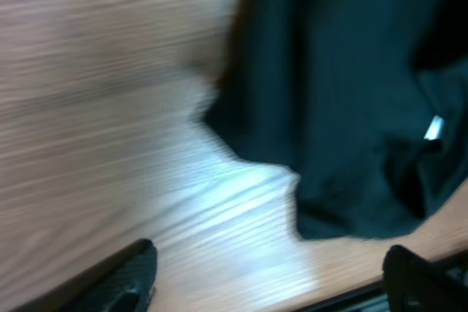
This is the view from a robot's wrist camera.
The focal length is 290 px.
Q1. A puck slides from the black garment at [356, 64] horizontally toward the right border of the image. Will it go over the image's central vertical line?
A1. no

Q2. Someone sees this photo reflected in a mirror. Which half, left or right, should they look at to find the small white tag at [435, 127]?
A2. left

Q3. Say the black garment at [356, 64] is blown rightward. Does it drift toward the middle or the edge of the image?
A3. the edge

